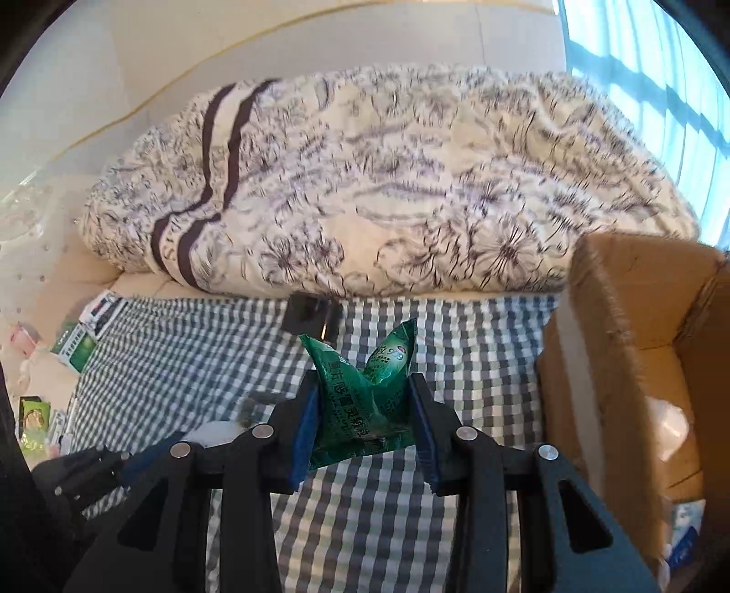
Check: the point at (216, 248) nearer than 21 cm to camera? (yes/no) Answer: no
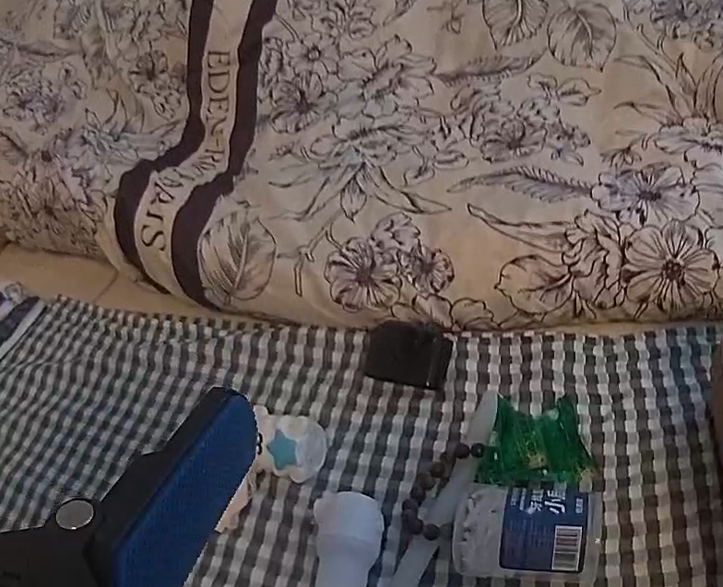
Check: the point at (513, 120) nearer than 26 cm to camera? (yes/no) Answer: no
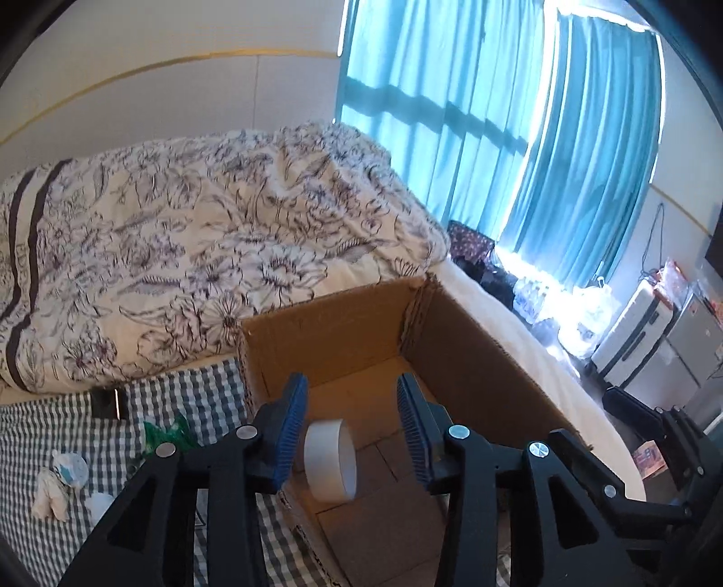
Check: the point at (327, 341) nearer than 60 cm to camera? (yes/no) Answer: yes
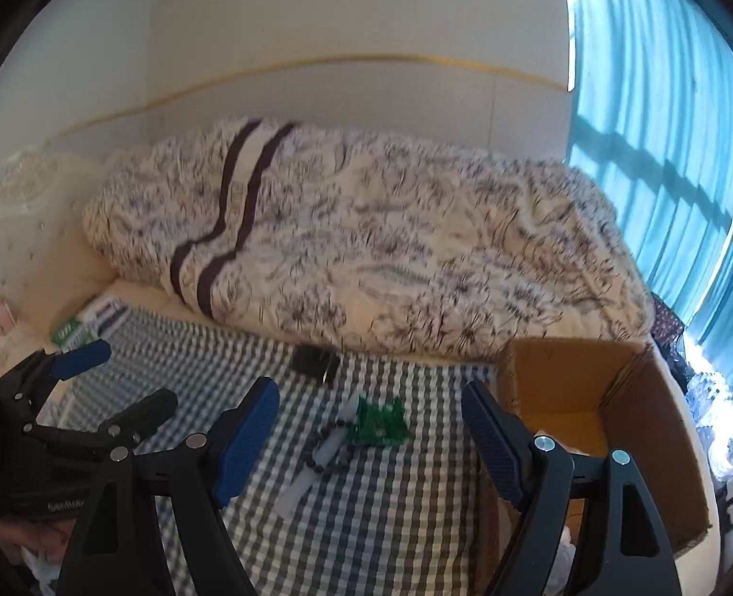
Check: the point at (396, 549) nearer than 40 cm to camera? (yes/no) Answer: yes
